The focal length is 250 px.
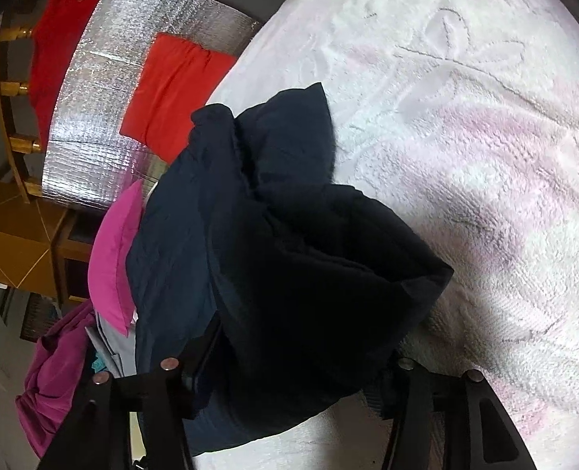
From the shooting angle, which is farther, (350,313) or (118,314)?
(118,314)

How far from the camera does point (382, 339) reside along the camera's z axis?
0.077 m

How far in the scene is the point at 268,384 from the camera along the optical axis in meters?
0.088

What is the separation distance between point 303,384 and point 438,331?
2.49 inches

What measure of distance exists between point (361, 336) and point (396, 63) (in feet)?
0.615

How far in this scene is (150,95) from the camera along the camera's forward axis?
24.94 inches

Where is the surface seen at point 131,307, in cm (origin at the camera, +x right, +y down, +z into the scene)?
(-43.8, 19.5, 56.8)

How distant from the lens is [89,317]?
2.392ft

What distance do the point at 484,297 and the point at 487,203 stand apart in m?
0.041

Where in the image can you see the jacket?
(281, 257)

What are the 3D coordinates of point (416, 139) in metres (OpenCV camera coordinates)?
(0.072, -0.055, 0.121)

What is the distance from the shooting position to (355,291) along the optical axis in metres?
0.081

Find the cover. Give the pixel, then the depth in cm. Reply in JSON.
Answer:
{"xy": [482, 168], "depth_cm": 8.9}

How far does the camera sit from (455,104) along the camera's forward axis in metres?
0.104

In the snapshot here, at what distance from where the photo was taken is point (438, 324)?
0.091 meters

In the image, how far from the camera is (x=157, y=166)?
93.7 centimetres

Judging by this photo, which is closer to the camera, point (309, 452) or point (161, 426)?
point (161, 426)

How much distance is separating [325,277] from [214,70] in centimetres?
72.4
